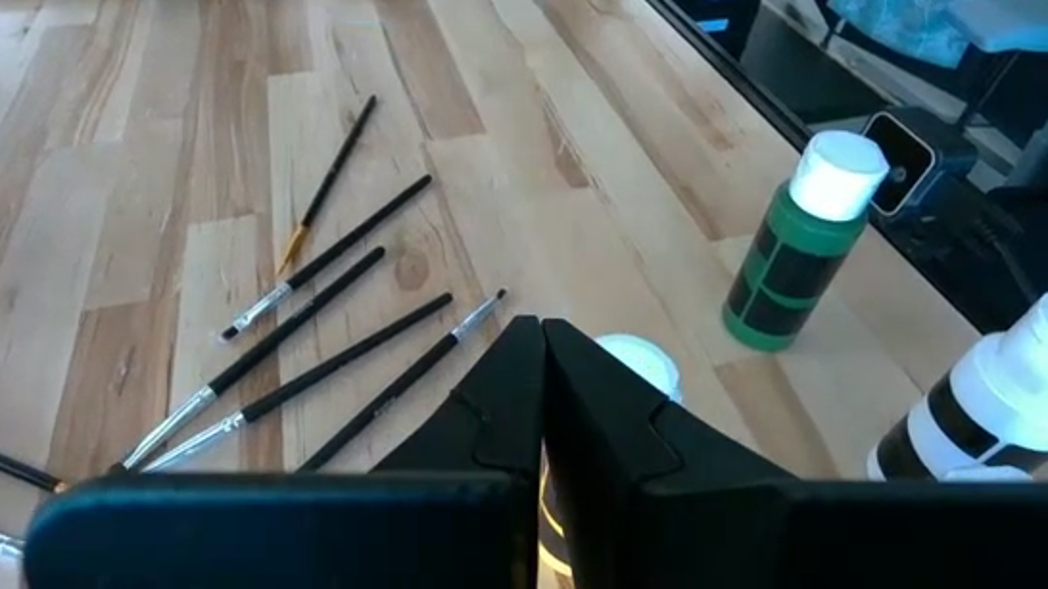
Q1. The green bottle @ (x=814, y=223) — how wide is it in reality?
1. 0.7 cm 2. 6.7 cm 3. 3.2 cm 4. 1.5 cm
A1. 3

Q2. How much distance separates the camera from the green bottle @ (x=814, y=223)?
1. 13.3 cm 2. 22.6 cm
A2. 2

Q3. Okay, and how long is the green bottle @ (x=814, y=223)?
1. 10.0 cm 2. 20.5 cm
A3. 1

